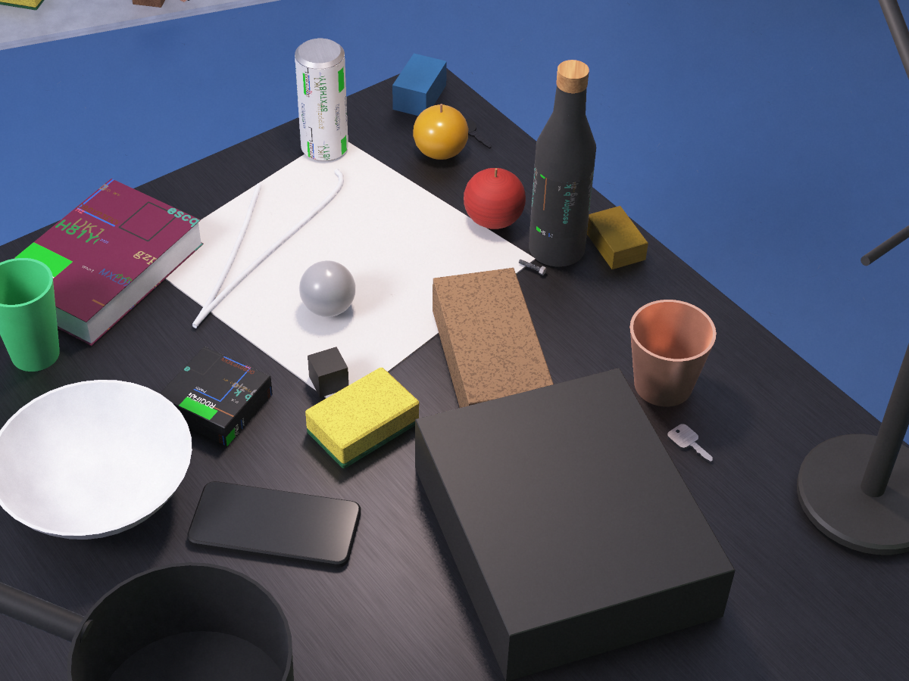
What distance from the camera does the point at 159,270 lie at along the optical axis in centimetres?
157.1

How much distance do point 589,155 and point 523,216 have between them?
16.9 cm

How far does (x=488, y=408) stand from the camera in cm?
138.0

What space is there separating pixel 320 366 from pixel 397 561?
0.218 metres

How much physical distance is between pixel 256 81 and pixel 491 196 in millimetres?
1381

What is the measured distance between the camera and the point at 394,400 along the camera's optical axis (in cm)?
143.5

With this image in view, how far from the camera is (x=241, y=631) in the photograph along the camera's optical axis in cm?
127.8

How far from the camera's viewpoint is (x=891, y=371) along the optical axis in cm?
239.7

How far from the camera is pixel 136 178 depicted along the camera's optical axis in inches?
105.45

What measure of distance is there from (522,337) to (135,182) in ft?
4.521

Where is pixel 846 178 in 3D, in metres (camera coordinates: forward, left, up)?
(2.717, -0.694, 0.288)

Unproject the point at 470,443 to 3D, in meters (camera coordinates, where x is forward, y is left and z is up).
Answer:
(1.352, -0.014, -0.090)

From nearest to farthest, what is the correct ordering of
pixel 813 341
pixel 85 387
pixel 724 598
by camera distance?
pixel 724 598, pixel 85 387, pixel 813 341

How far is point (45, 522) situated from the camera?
1351 millimetres

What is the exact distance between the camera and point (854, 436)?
143.9 centimetres

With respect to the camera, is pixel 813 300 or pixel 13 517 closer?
pixel 13 517

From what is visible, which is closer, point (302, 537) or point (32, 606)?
point (32, 606)
